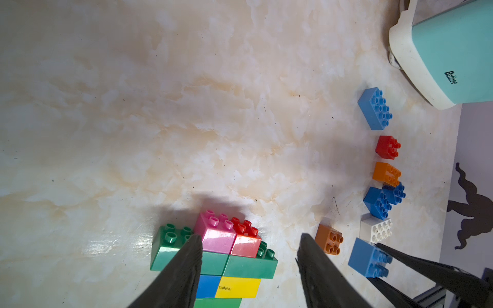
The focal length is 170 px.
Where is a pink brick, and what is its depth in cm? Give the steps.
Location: (214, 228)
Edge pixels: (194, 227), (235, 238)
Span in pixels = sqrt((235 - 194)^2 + (238 - 227)^2) = 42 px
Physical span: about 4.1 cm
Distance = focal length * physical span / span in pixels = 170 * 4.1 / 42 = 16.6 cm
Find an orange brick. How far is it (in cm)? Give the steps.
Location: (386, 173)
Edge pixels: (375, 168), (398, 177)
Span in pixels = sqrt((398 - 375)^2 + (177 - 168)^2) = 25 px
Physical span: about 4.5 cm
Distance = focal length * physical span / span in pixels = 170 * 4.5 / 25 = 30.6 cm
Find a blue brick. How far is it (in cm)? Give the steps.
Location: (368, 259)
Edge pixels: (363, 275), (376, 247)
Span in pixels = sqrt((376 - 363)^2 + (275 - 247)^2) = 31 px
Physical span: about 3.2 cm
Distance = focal length * physical span / span in pixels = 170 * 3.2 / 31 = 17.5 cm
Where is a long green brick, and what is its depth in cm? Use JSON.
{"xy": [242, 266], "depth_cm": 17.0}
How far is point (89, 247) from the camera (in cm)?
14.0
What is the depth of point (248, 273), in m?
0.173
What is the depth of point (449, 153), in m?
0.500
